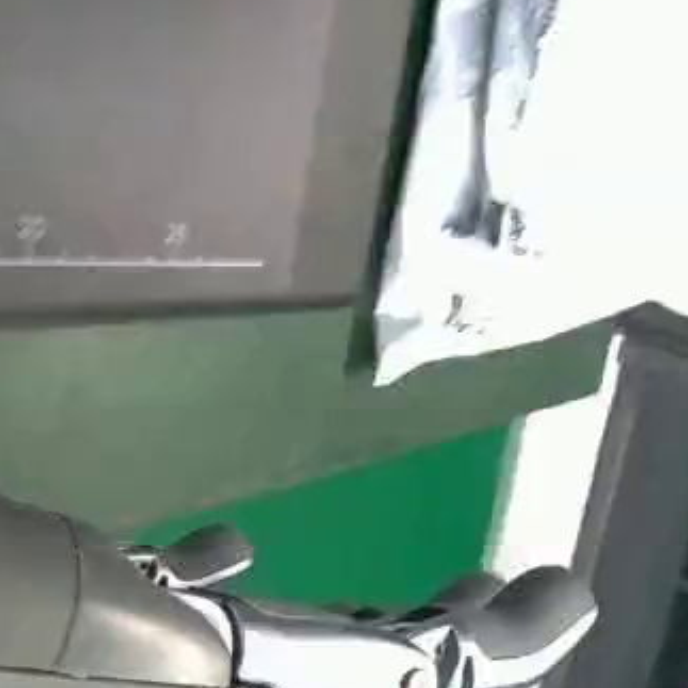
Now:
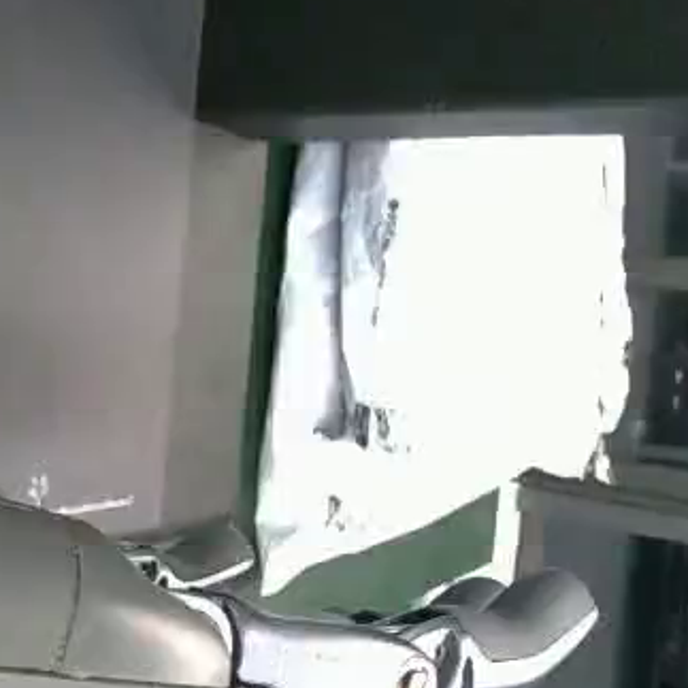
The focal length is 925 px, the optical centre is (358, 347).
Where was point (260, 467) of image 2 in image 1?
[386, 261]
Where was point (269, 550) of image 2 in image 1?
[386, 343]
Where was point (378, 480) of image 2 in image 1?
[503, 282]
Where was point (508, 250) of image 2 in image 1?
[669, 54]
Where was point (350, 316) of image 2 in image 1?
[494, 108]
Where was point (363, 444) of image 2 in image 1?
[493, 242]
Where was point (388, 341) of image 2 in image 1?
[531, 139]
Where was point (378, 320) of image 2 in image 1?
[523, 115]
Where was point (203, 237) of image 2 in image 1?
out of view
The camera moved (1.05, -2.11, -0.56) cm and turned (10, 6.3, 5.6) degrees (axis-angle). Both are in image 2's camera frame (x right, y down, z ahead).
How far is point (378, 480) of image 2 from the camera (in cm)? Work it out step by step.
Same point in image 1: (503, 282)
Lens distortion: small
Corrected for the turn = (503, 282) rotated by (-10, -6.3, -5.6) degrees = (401, 435)
Shift in y = 435 − 480 = -45 px
Pixels from centre = 435 − 347 = 88 px
Depth = (focal length × move down − pixels from centre × move ahead) / shift = (925 × (-2.11) − 88 × (-0.56)) / (-45) = (-1951.75 − (-49.28)) / (-45) = -1902.47 / (-45) = 42.3 cm
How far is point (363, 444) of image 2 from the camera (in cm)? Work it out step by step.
Same point in image 1: (493, 242)
Lens distortion: small
Corrected for the turn = (493, 242) rotated by (-10, -6.3, -5.6) degrees = (387, 397)
Shift in y = 397 − 444 = -47 px
Pixels from centre = 397 − 347 = 50 px
Depth = (focal length × move down − pixels from centre × move ahead) / shift = (925 × (-2.11) − 50 × (-0.56)) / (-47) = (-1951.75 − (-28)) / (-47) = -1923.75 / (-47) = 40.9 cm
